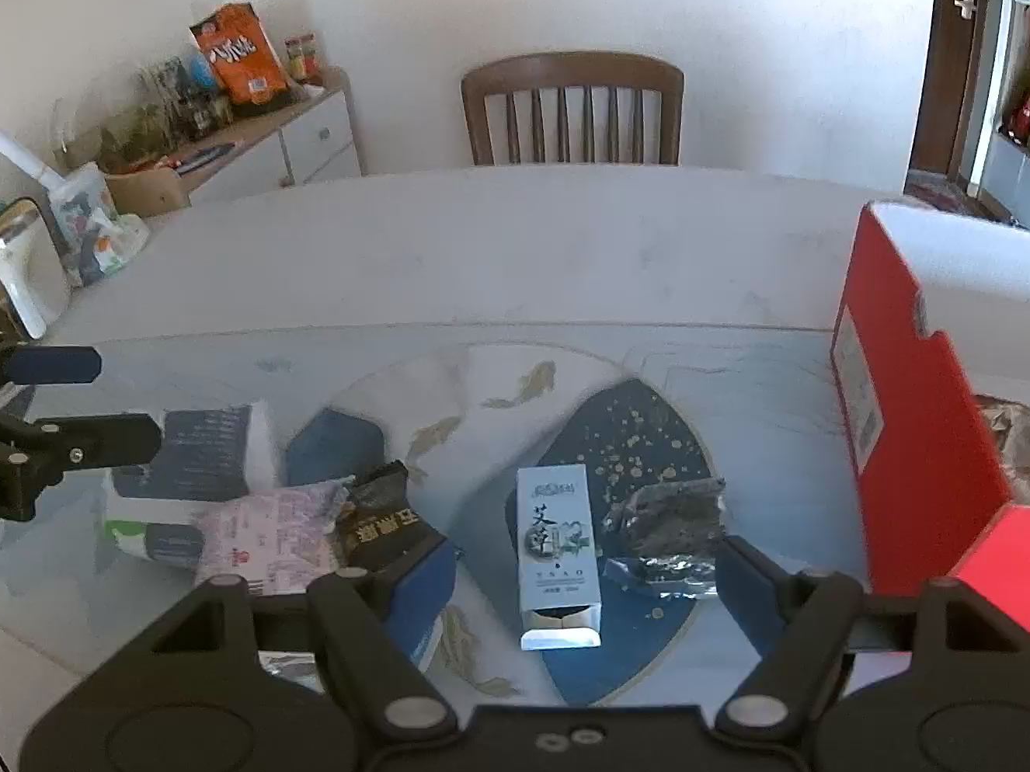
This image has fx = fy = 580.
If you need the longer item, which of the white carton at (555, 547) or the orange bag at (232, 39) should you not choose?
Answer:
The white carton
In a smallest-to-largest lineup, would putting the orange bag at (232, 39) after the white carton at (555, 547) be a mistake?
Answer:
No
